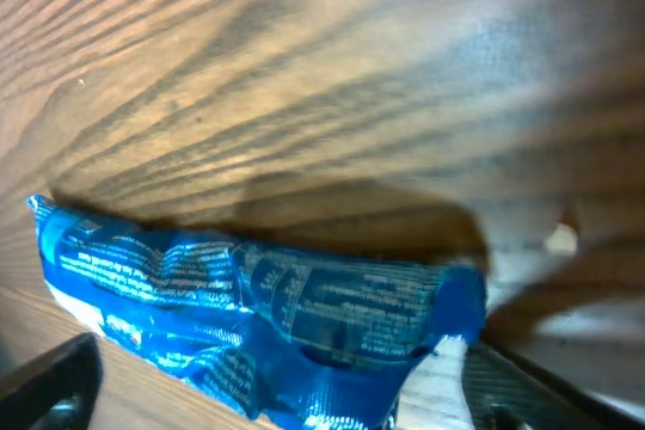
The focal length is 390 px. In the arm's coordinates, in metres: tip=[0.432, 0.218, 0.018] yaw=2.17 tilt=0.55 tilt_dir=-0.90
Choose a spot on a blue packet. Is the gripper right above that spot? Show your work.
Blue packet: at (296, 330)
Going straight down, the gripper lands at: (280, 355)
Offset right in the picture ≈ 0.003 m
Offset up in the picture ≈ 0.006 m
Picture right, in the arm's axes = (cos(yaw), sin(yaw)) = (cos(2.17), sin(2.17)) = (-0.564, 0.826)
Picture up, in the arm's axes = (-sin(yaw), cos(yaw)) = (-0.826, -0.564)
Move = offset right × picture right + offset up × picture up = 0.003 × (-0.564, 0.826) + 0.006 × (-0.826, -0.564) = (-0.007, -0.001) m
Target = tip + move = (0.432, 0.218) + (-0.007, -0.001) = (0.425, 0.217) m
Length of the move = √((-0.007)² + (-0.001)²) = 0.007 m
Lined up (within 0.02 m)? 0.007 < 0.02, so yes
